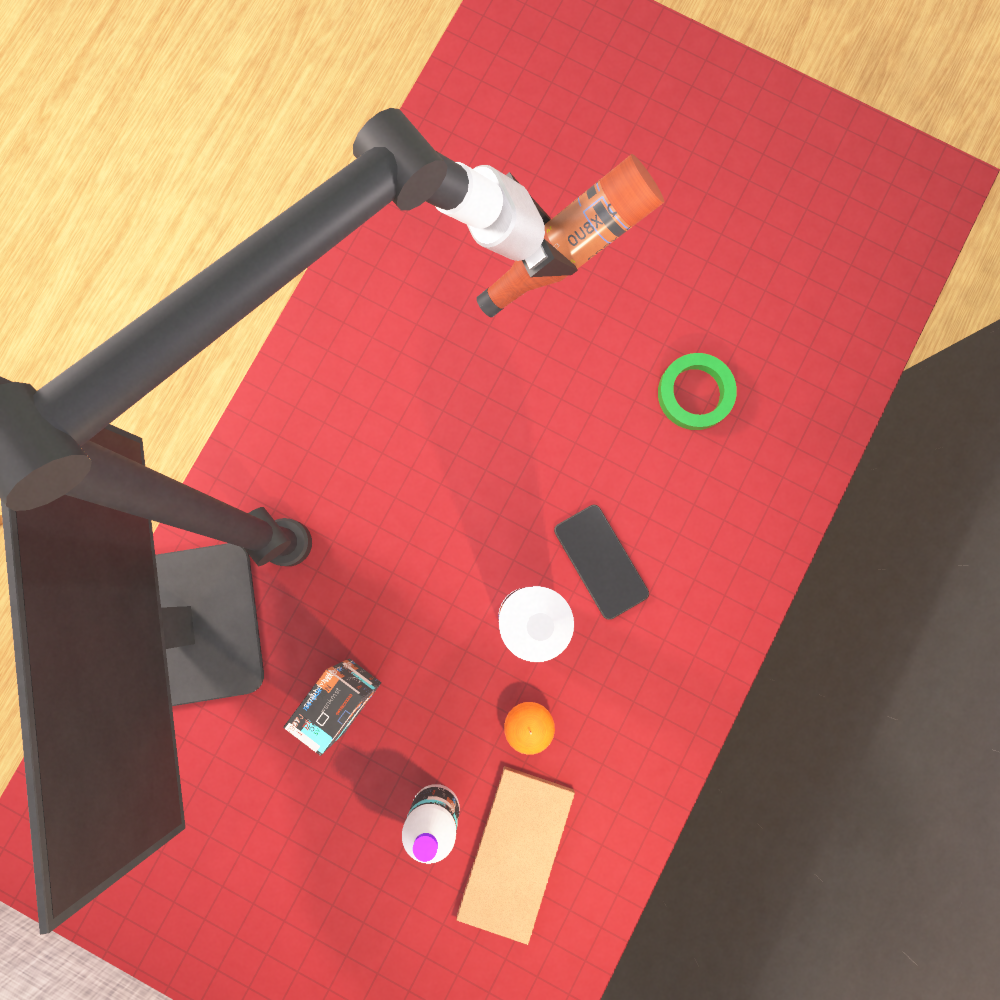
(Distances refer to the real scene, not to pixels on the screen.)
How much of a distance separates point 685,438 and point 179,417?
140.8cm

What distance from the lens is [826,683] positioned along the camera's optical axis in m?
1.548

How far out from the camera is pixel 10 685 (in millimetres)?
1986

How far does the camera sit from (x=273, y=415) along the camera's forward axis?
120.4 cm

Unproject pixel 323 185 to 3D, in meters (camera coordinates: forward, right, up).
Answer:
(0.598, -0.132, 0.235)

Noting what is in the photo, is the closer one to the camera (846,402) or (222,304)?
(222,304)

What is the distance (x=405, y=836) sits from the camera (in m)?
1.009

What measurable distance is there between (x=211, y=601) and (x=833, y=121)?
1.209 metres

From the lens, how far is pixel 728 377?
119.1cm

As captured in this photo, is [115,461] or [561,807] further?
[561,807]

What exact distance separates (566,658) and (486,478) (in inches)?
11.40

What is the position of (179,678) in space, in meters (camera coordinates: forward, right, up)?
(1.150, -0.461, -0.257)

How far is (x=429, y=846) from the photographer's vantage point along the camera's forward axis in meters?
0.965

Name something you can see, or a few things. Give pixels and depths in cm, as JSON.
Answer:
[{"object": "bottle", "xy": [431, 824], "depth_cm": 99.8}]

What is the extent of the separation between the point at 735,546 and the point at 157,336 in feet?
2.952

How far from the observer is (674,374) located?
1191 millimetres

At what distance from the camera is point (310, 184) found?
2140 millimetres

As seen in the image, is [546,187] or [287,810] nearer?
[287,810]
